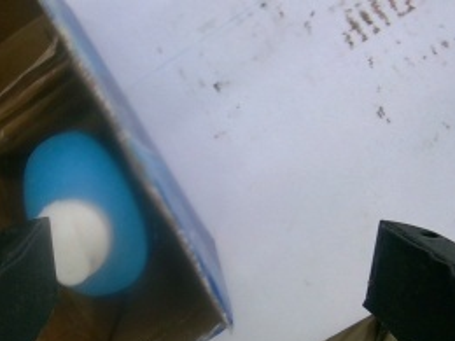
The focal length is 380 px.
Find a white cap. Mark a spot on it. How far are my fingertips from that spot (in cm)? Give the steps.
Where the fingertips would meet: pixel (205, 235), depth ~ 11.4 cm
White cap: pixel (79, 222), depth ~ 15.2 cm
Ahead = object depth - fingertip depth = 15.2 - 11.4 = 3.8 cm
Right of the fingertips ~ -4.7 cm
Down from the fingertips ~ -0.2 cm
Straight-line distance = sqrt(ahead**2 + right**2 + down**2) = sqrt(3.8**2 + (-4.7)**2 + (-0.2)**2) = 6.0 cm
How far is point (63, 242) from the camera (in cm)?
14.9
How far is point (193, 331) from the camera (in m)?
0.20
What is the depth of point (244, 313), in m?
0.36
